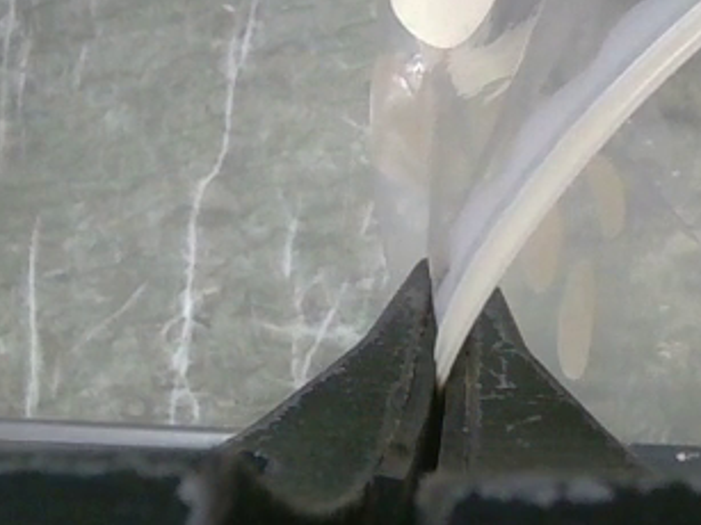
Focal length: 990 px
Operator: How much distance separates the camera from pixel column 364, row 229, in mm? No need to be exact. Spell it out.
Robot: Four hundred eight millimetres.
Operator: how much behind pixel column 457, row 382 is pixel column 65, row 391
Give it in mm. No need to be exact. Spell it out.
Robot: Four hundred eleven millimetres.
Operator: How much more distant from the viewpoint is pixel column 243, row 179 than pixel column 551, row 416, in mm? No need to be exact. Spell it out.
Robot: Three hundred thirty-two millimetres.
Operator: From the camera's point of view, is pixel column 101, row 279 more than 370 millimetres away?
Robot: Yes.
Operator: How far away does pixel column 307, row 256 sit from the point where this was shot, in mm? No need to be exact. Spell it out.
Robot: Four hundred twenty-four millimetres.
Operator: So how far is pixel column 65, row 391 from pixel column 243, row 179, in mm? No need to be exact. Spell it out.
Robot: One hundred sixty millimetres.
